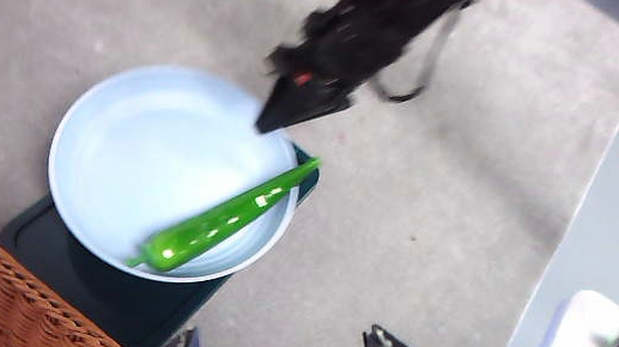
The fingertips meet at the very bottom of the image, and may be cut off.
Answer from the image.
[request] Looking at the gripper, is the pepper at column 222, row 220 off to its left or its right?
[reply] Left
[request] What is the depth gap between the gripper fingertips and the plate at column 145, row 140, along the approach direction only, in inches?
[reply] About 15.7 inches
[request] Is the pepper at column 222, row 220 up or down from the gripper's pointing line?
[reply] Down
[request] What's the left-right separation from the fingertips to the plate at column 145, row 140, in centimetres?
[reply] Left by 13.2 centimetres
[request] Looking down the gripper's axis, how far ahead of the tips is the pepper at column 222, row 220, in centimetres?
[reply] About 32.8 centimetres
